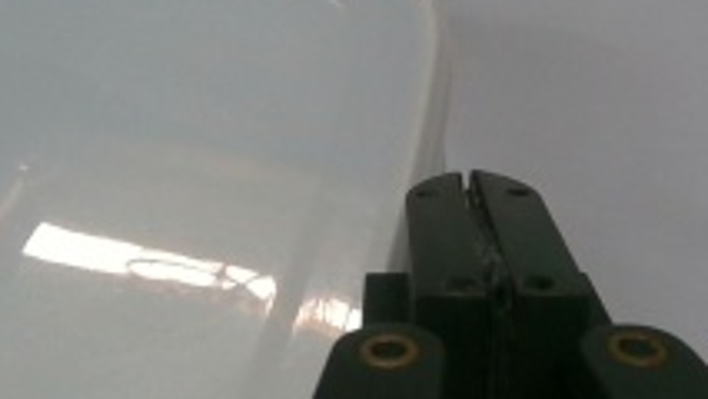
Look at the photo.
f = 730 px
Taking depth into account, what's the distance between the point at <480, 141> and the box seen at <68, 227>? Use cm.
10.6 cm
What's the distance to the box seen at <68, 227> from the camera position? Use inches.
7.3 in
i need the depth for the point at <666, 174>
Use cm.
16.8 cm
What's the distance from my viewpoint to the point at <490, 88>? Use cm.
18.9 cm
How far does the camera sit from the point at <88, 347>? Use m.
0.173 m
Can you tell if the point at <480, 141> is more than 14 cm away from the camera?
yes
